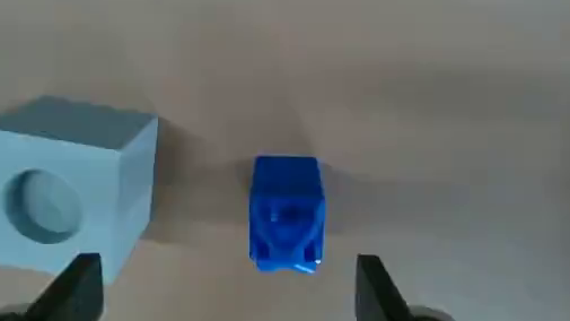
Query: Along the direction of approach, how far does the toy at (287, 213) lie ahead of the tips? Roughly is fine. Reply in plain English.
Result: Along the tool axis, the toy at (287, 213) sits beyond the tool tip by 10 centimetres.
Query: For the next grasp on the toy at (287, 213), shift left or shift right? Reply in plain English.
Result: In the photo, the toy at (287, 213) is found to the right of the gripper.
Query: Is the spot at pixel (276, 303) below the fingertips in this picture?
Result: Yes.
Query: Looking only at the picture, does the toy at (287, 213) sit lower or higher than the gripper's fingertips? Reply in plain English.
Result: The toy at (287, 213) is higher in the picture.
